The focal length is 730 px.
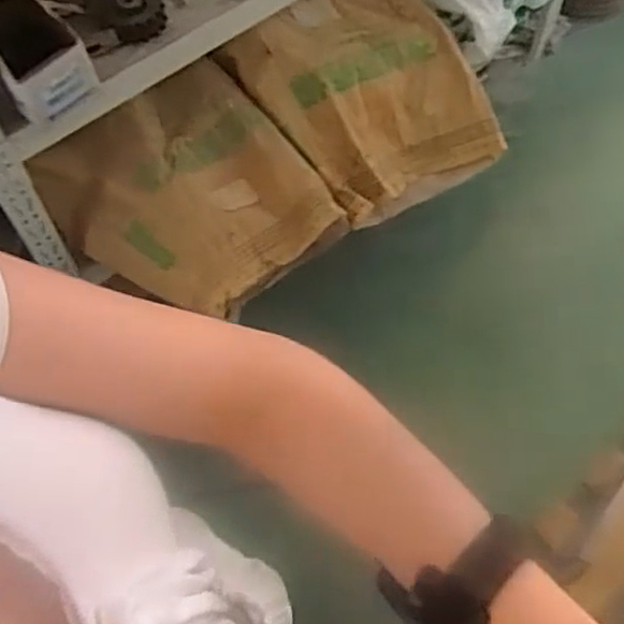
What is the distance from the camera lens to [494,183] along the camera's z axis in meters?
1.899

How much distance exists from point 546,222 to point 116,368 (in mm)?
1716

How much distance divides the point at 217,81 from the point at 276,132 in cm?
14.4

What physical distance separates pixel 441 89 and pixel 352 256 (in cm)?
53.8

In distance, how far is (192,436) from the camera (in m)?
0.365

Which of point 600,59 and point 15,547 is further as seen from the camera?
point 600,59

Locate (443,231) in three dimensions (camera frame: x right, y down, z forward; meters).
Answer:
(0.340, -0.210, 1.885)

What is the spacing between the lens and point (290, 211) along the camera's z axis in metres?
1.224

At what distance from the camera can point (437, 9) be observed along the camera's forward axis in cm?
148.4

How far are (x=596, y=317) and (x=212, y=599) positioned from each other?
1.624 m

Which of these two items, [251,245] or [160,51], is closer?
[160,51]

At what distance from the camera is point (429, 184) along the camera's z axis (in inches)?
59.10

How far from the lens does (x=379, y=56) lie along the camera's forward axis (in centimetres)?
138.3

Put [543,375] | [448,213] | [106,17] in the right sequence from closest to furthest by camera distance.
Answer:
[106,17]
[543,375]
[448,213]

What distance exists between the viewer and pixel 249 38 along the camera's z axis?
1.250 metres

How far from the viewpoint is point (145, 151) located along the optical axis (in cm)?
114.4

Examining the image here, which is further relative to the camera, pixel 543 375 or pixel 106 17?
pixel 543 375

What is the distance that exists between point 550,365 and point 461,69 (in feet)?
2.375

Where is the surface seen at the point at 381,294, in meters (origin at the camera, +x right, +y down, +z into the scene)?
(0.175, -0.044, 1.829)

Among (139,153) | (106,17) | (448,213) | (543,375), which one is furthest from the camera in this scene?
(448,213)

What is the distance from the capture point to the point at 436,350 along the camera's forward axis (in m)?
1.778

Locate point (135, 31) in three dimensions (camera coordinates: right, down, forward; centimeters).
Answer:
(-25.1, -39.9, 101.2)

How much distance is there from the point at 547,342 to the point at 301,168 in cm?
83.9
